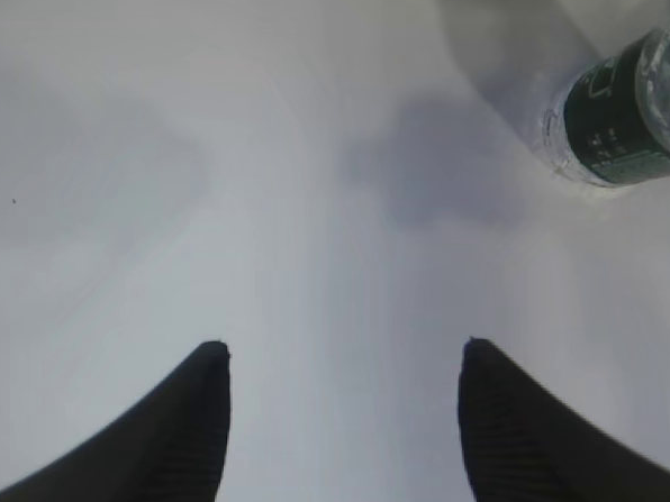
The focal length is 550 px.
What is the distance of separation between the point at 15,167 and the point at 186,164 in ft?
0.255

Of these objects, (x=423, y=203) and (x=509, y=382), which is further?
(x=423, y=203)

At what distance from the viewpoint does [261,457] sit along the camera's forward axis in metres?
0.271

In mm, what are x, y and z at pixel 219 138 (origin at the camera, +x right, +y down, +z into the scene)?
(-56, -55, 267)

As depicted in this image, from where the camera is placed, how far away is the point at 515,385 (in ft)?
0.317

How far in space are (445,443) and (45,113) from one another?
249mm

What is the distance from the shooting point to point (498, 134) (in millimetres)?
279

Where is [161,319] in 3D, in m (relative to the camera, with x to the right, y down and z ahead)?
(-0.083, 0.033, 0.266)

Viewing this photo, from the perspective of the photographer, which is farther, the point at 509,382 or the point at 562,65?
the point at 562,65

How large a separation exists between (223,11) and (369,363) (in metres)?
0.186

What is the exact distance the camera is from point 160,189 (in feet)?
0.868

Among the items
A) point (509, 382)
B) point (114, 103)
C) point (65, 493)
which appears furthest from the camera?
point (114, 103)

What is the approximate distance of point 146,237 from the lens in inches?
10.41

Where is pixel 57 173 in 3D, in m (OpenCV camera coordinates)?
(-0.130, -0.036, 0.260)

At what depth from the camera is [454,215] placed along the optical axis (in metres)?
0.278

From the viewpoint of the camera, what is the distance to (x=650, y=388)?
11.35 inches

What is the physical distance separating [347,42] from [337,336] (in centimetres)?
14.6

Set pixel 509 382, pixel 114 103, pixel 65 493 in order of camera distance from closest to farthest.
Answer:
pixel 65 493 < pixel 509 382 < pixel 114 103

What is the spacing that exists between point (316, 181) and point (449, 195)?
6.7cm

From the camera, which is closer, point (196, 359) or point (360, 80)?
point (196, 359)

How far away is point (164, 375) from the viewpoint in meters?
0.266

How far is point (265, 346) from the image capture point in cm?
27.0

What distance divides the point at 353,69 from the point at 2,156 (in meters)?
0.171
